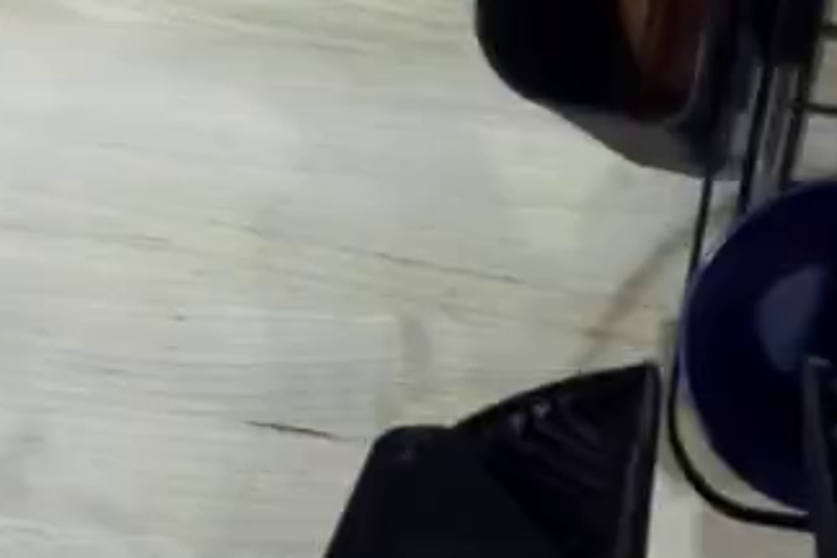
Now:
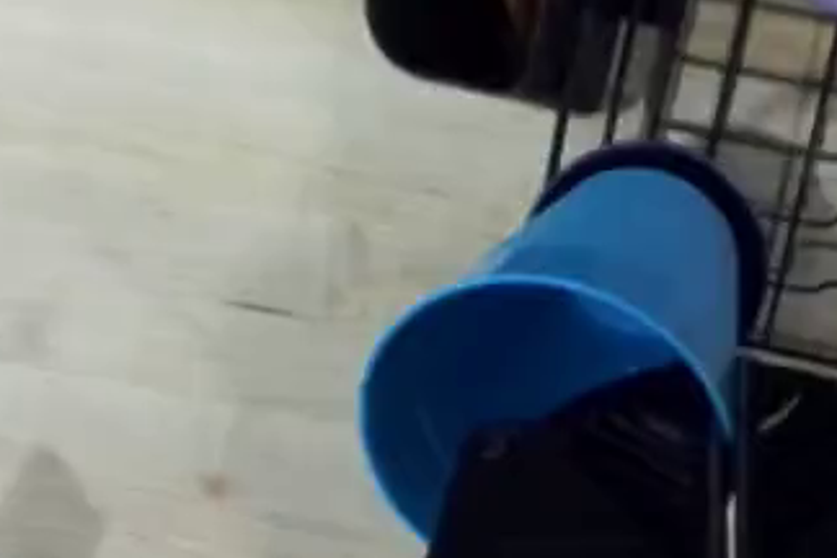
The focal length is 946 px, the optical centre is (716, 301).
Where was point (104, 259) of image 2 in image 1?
[99, 376]
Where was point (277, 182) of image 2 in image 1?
[317, 273]
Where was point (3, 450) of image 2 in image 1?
out of view
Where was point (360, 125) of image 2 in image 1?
[420, 201]
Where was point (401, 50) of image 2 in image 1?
[516, 75]
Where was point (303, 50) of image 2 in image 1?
[352, 115]
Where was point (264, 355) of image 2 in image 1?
[296, 489]
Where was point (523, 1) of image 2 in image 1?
[656, 21]
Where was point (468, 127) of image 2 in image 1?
[552, 200]
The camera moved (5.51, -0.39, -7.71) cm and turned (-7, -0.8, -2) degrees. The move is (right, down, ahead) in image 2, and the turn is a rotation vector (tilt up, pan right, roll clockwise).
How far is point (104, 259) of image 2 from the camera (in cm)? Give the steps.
Match in image 1: (99, 376)
Lens distortion: small
Corrected for the turn = (99, 376) rotated by (7, 0.8, 2) degrees = (118, 239)
Disparity in y = 239 - 259 = -20 px
Pixels from centre = 239 - 301 = -62 px
Depth = (focal length * move down - pixels from centre * move ahead) / disparity = (946 * (-0.39) - (-62) * (-7.71)) / (-20) = (-368.94 - 478.02) / (-20) = -846.96 / (-20) = 42.3 cm
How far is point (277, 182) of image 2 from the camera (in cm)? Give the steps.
Match in image 1: (317, 273)
Lens distortion: small
Corrected for the turn = (317, 273) rotated by (7, 0.8, 2) degrees = (331, 143)
Disparity in x = 331 - 277 = 54 px
Pixels from centre = 331 - 716 = -385 px
Depth = (focal length * move right - pixels from centre * move ahead) / disparity = (946 * 5.51 - (-385) * (-7.71)) / 54 = (5212.46 - 2968.35) / 54 = 2244.11 / 54 = 41.6 cm
